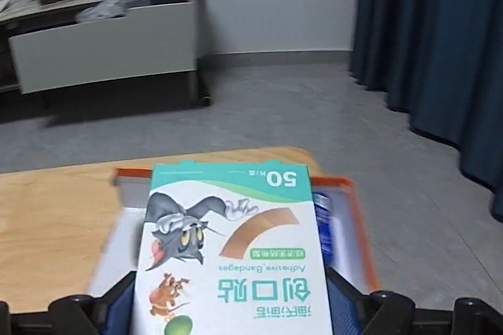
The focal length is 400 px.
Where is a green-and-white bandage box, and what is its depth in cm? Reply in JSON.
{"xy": [231, 278], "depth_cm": 12.4}
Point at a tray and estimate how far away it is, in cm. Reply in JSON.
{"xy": [360, 236], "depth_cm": 31.1}
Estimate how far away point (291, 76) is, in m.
1.72
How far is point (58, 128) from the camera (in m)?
1.37
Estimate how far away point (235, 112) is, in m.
1.45
